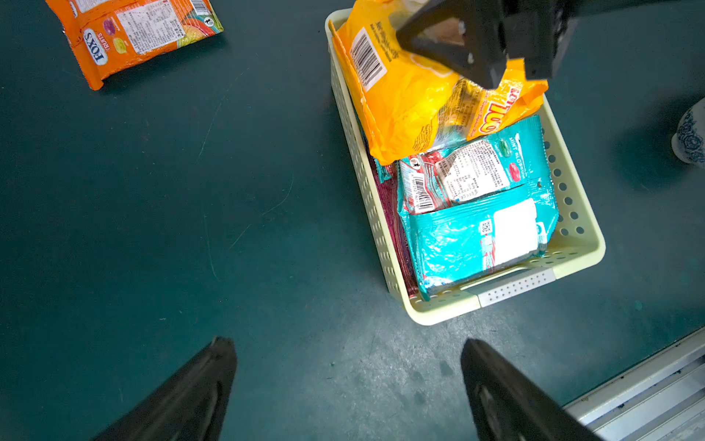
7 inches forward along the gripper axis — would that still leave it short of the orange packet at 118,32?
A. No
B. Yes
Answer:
B
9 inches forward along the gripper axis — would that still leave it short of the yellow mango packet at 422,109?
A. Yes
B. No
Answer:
B
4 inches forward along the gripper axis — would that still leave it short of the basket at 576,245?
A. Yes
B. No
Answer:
A
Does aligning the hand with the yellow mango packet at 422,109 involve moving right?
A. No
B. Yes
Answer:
B
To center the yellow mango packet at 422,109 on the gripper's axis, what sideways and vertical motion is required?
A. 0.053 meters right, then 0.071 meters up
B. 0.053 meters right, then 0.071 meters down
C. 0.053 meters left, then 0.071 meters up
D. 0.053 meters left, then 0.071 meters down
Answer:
A
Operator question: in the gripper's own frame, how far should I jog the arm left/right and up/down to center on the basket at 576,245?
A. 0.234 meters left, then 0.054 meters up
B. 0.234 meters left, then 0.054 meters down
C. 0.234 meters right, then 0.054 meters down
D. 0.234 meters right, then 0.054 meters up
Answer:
C
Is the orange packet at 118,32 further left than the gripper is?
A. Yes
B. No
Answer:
A
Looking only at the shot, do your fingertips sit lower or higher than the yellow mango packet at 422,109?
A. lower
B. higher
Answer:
A
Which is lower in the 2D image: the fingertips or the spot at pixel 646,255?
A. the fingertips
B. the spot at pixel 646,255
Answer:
A
